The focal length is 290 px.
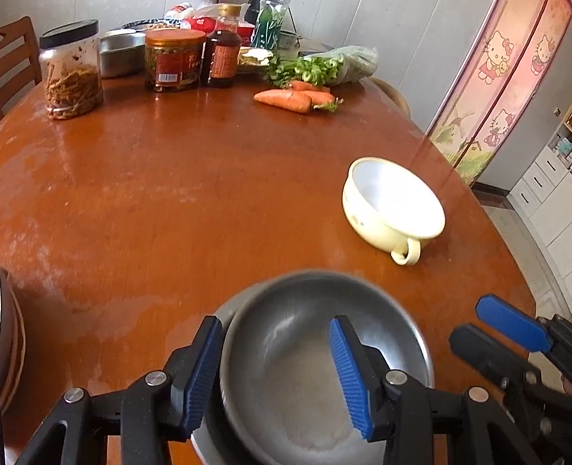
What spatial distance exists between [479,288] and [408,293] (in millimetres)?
123

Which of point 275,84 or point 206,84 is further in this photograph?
point 275,84

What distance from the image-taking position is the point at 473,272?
0.988 ft

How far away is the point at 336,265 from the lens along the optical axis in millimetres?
251

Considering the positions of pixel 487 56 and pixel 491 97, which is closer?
pixel 487 56

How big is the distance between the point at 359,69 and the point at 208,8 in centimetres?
39.4

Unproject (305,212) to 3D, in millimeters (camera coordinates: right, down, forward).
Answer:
(19, -20, 286)

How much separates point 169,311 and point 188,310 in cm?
1.4

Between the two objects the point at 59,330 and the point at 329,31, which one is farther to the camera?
the point at 329,31

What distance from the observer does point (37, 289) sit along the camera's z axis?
0.521ft

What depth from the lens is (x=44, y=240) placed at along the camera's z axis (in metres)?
0.186

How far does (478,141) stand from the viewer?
171.1 centimetres

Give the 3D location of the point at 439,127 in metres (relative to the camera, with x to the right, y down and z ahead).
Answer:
(0.987, -0.689, 1.572)

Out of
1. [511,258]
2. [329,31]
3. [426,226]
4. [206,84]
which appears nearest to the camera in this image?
[426,226]

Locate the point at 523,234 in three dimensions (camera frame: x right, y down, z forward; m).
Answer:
(2.358, -0.024, 2.122)

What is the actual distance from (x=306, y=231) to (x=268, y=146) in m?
0.140

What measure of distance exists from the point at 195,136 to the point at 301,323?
27.0 centimetres

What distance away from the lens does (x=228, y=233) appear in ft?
0.799

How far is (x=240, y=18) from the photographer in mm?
590

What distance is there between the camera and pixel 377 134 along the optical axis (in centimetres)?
46.8

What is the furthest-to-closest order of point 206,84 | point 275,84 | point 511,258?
point 275,84 → point 206,84 → point 511,258

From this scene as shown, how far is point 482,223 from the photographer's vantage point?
0.388m

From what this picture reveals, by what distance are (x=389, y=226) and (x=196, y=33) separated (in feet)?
1.358
